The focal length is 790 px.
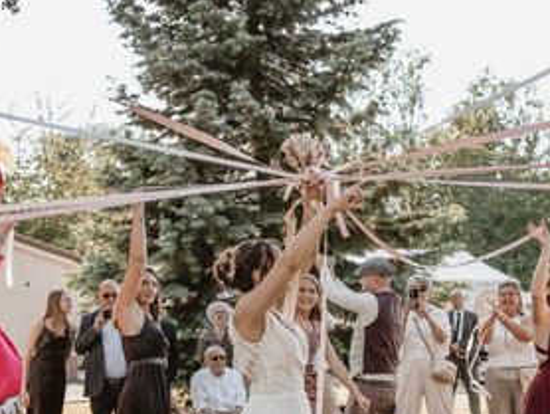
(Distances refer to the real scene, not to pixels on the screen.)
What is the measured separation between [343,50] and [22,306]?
2461 centimetres

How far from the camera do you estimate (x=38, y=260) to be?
3406 centimetres

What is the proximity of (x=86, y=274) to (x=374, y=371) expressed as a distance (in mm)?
6686

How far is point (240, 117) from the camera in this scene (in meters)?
13.4

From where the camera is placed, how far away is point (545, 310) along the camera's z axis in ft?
22.8

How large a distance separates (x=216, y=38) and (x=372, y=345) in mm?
7415

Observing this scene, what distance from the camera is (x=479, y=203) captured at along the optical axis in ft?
169

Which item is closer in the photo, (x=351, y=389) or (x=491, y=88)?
(x=351, y=389)

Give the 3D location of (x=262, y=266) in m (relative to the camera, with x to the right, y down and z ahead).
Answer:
(-0.08, 0.38, 5.07)

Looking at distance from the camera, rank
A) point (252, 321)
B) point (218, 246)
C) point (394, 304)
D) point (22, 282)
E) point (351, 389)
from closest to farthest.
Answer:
point (252, 321)
point (351, 389)
point (394, 304)
point (218, 246)
point (22, 282)

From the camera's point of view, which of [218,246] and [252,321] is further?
[218,246]

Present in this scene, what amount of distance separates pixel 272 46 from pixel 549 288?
8.71 metres

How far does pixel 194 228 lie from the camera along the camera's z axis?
1293 centimetres

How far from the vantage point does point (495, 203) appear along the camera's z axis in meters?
51.4

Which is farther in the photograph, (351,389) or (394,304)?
(394,304)

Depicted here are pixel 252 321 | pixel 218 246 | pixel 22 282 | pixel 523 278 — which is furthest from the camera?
pixel 523 278

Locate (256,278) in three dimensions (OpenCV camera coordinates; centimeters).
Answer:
(-12, 46, 510)

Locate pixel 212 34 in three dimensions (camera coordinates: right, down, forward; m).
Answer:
(-1.05, -2.96, 14.28)

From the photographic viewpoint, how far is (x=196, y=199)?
43.1ft

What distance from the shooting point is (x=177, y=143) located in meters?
14.2

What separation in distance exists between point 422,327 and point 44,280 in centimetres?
2708

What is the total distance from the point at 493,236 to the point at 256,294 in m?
49.3

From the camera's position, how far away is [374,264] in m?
9.55
